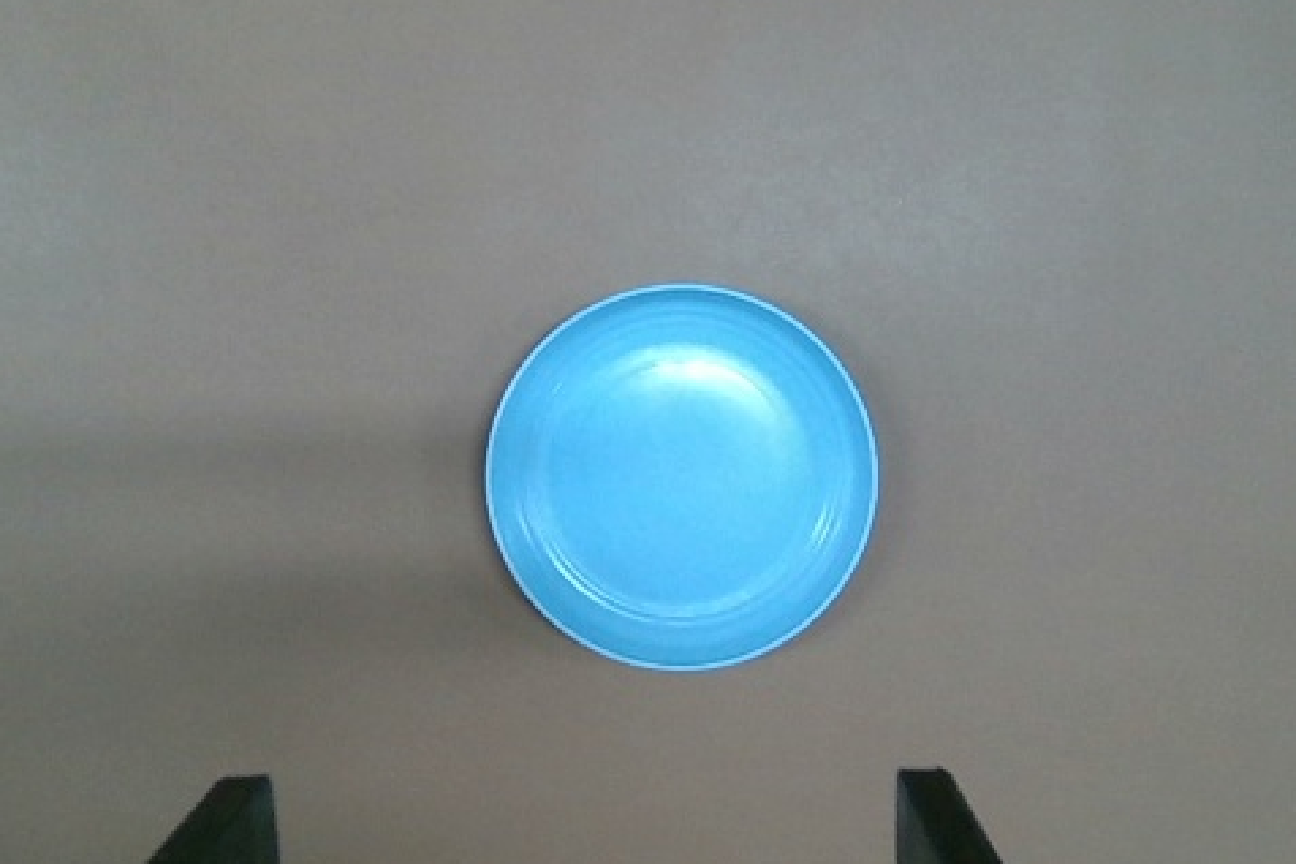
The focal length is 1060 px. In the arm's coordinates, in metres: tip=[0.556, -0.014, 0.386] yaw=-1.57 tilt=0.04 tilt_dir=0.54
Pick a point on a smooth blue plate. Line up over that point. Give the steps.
Smooth blue plate: at (686, 479)
Where the gripper would land: (646, 459)
Error right in the image ≈ 0.020 m
Error up in the image ≈ -0.011 m
Image right, in the arm's axes = (cos(yaw), sin(yaw)) = (cos(-1.57), sin(-1.57)) = (0.001, -1.000)
Image up, in the arm's axes = (-sin(yaw), cos(yaw)) = (1.000, 0.001)
Move = error right * image right + error up * image up = 0.020 * (0.001, -1.000) + (-0.011) * (1.000, 0.001) = (-0.011, -0.020) m
Target = tip + move = (0.556, -0.014) + (-0.011, -0.020) = (0.545, -0.034) m
Distance to move = sqrt((-0.011)^2 + (-0.020)^2) = 0.023 m
Lined up already (within 0.02 m)? 0.023 >= 0.02, so no
